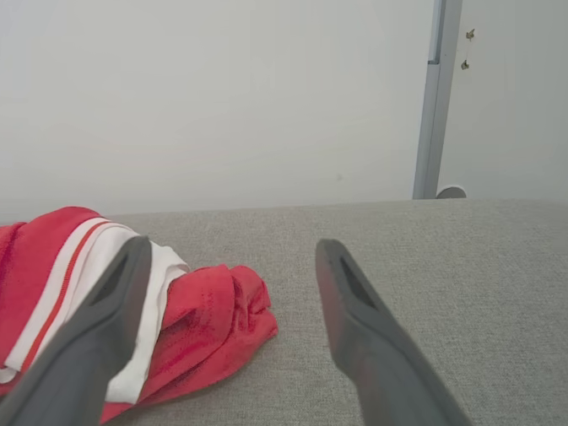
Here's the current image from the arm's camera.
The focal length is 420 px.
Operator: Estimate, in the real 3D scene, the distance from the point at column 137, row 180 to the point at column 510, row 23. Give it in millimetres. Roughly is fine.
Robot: 506 mm
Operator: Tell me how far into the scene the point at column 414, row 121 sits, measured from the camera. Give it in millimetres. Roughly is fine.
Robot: 524 mm
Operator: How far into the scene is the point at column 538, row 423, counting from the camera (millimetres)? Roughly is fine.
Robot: 220 mm
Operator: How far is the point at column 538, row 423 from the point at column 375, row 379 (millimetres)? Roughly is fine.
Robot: 191 mm
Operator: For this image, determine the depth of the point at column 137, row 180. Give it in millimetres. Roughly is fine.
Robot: 528 mm
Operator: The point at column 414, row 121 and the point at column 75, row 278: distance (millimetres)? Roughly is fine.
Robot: 437 mm
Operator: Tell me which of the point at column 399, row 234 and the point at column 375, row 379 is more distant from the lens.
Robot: the point at column 399, row 234
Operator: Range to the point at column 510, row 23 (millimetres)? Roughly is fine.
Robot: 525 mm
